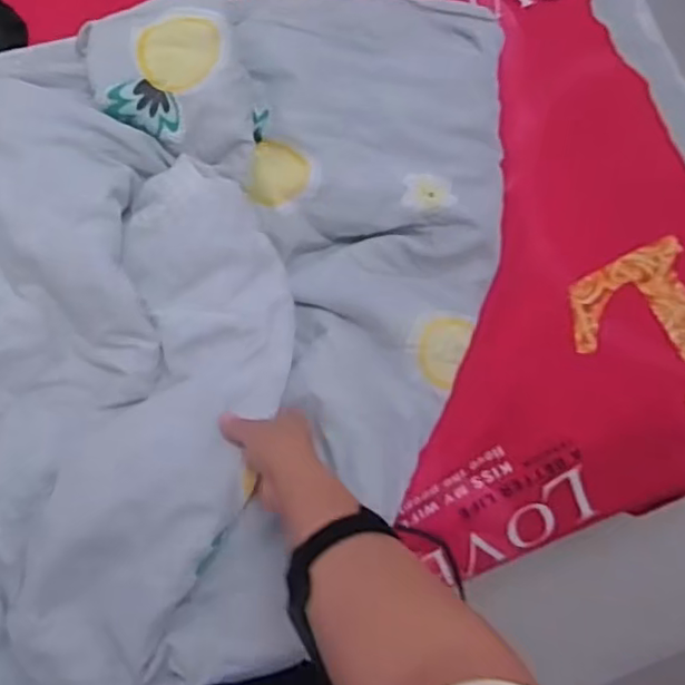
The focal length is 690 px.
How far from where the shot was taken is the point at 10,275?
60.0 centimetres

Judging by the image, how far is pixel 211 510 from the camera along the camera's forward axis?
599mm

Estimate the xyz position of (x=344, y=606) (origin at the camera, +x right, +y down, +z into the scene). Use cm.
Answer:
(-0.3, 14.6, 41.5)

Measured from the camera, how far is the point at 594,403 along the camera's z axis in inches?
31.33

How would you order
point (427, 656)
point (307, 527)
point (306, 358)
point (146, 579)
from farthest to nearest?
point (306, 358), point (146, 579), point (307, 527), point (427, 656)

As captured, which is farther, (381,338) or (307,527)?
(381,338)

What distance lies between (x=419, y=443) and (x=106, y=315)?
1.117 feet

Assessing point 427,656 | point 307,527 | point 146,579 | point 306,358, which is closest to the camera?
point 427,656

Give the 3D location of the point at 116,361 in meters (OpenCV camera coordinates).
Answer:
(-0.218, 0.018, 0.645)

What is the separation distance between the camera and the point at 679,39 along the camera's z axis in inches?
61.74

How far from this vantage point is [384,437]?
2.294 ft

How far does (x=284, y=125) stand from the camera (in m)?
0.72

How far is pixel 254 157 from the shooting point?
0.71m

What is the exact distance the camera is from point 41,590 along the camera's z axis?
609 mm

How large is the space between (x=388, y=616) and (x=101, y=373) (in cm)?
37.3

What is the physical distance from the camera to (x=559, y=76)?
0.82m

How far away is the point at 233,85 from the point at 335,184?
5.73 inches

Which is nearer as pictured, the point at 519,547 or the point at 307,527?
the point at 307,527

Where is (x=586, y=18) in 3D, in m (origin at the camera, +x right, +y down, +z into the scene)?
(0.288, -0.393, 0.856)

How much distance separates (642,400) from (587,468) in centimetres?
9.1

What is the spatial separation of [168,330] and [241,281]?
0.08 m

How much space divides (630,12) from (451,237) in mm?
427
